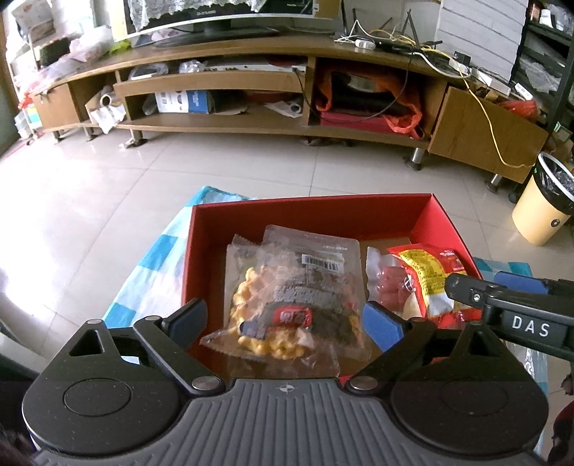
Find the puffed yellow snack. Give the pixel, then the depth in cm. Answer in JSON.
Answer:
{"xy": [251, 312], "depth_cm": 18.1}

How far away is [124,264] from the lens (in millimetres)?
615

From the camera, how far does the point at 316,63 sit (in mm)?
634

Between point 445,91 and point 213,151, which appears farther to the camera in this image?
point 213,151

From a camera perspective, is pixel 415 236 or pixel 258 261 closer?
pixel 258 261

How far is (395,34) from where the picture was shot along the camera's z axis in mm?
674

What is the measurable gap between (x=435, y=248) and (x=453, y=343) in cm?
19.4

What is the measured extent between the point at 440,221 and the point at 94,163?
1.226 meters

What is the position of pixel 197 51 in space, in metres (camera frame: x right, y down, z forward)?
(-0.256, -0.552, 0.603)

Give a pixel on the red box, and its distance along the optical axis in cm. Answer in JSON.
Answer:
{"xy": [312, 215], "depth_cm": 28.9}

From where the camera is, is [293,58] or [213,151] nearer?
[293,58]

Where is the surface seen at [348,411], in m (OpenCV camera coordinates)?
(0.014, 0.037, 0.050)

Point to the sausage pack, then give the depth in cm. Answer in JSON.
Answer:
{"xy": [386, 283], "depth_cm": 27.0}

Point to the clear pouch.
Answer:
(309,287)

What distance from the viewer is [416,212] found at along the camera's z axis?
12.16 inches

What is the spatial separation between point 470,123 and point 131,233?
3.432 feet

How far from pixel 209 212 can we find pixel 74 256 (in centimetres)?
66.8

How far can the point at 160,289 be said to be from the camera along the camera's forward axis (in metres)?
0.275

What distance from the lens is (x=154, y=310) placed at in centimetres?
25.8

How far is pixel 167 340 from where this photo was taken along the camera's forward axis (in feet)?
0.262

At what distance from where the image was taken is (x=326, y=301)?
0.616 ft

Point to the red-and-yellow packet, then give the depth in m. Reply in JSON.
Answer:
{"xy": [429, 278], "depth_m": 0.208}
